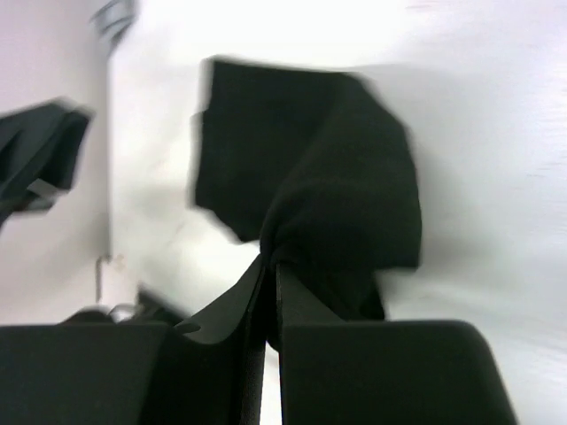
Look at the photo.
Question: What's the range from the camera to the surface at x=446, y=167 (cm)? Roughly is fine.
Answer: approx. 24 cm

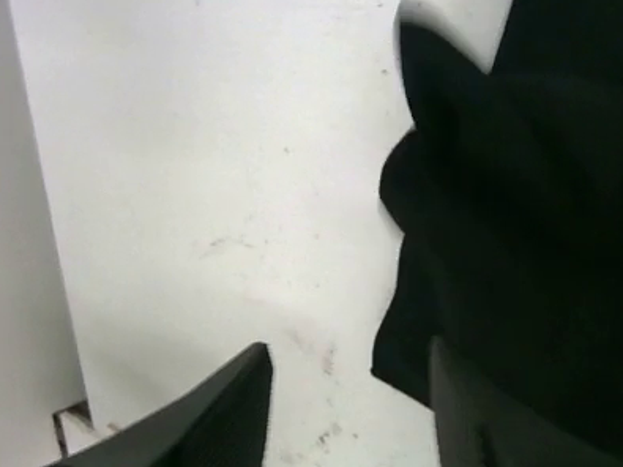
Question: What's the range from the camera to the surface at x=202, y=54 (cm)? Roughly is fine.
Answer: approx. 32 cm

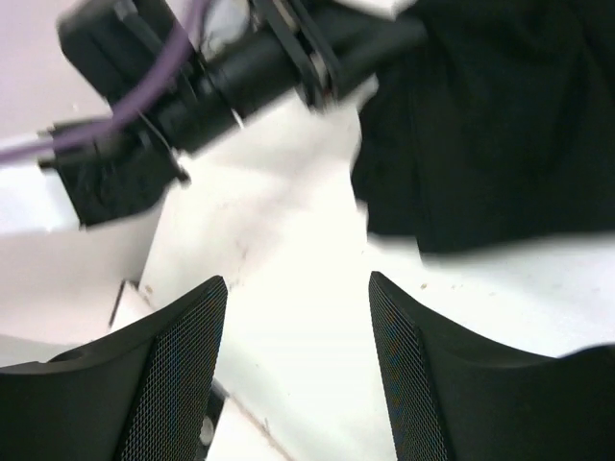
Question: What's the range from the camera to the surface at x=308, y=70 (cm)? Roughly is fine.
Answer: approx. 26 cm

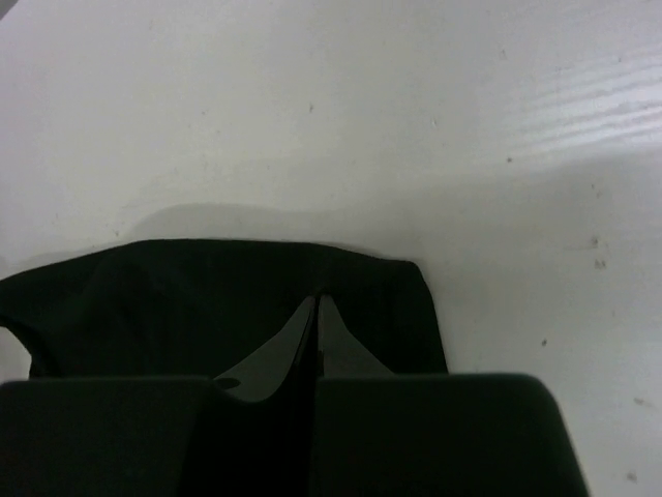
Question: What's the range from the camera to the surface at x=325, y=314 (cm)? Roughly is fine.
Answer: approx. 12 cm

